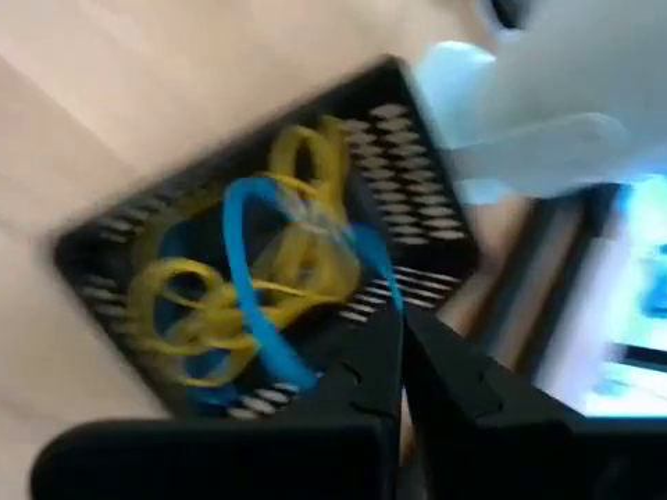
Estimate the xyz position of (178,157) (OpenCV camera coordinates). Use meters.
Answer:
(-0.067, -0.040, 0.199)

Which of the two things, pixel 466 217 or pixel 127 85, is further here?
pixel 466 217

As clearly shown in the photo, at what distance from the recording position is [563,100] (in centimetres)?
17.9

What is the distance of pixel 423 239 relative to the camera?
24.1cm

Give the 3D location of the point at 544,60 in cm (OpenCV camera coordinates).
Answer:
(9.0, -8.1, 18.6)

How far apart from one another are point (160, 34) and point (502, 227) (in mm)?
238

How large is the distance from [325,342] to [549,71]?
0.157 meters

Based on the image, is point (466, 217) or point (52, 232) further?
point (466, 217)

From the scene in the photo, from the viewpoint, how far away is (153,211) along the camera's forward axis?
0.170m

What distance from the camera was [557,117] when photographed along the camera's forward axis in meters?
0.183

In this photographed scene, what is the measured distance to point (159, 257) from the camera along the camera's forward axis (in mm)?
187

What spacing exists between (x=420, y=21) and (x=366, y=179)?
11.3cm

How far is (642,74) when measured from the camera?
0.148 metres

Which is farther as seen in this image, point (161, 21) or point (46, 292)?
point (161, 21)

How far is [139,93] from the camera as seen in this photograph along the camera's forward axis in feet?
0.628

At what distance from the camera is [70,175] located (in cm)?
17.9

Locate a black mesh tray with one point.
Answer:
(406,167)

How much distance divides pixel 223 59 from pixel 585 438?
8.47 inches
